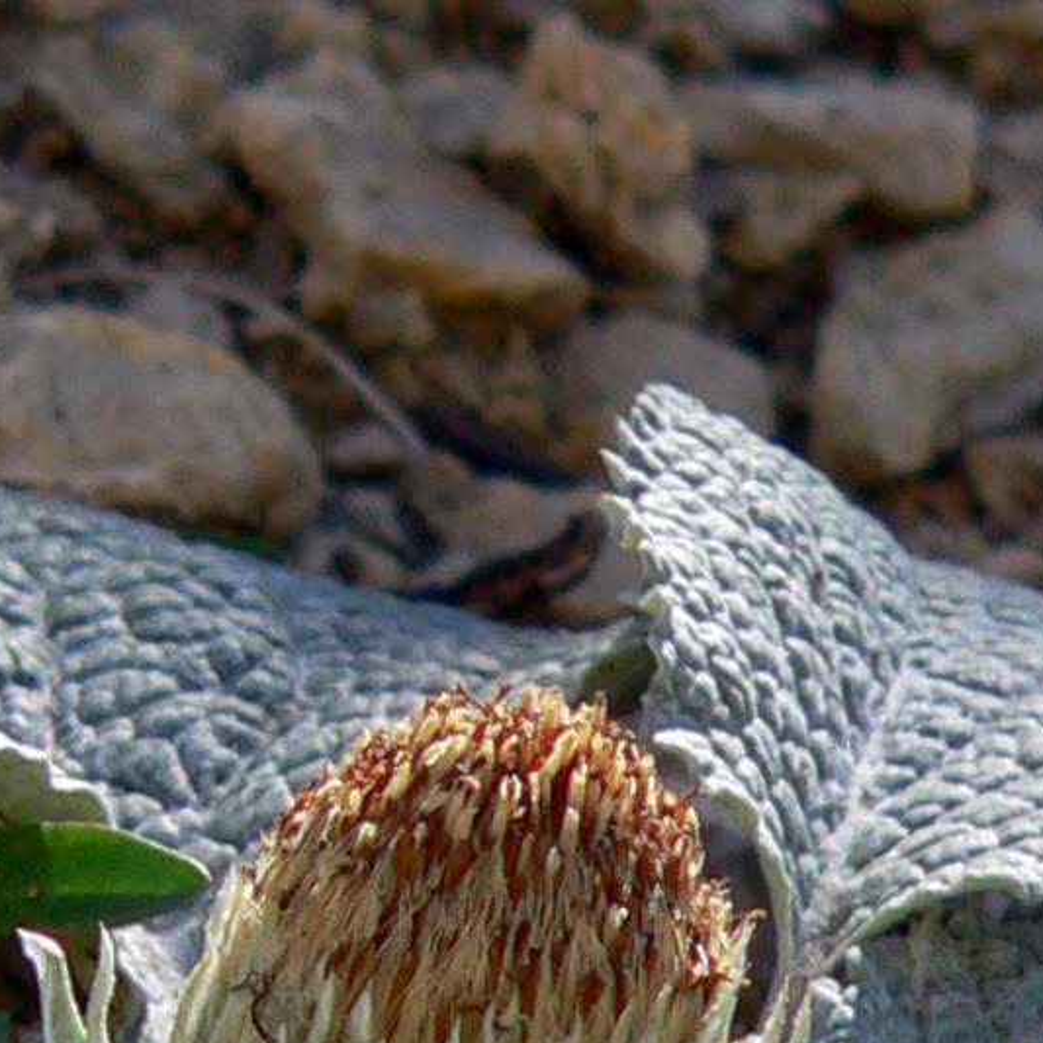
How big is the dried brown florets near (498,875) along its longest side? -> Roughly 3 centimeters.
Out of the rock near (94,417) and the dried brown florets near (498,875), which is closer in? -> The dried brown florets, I think.
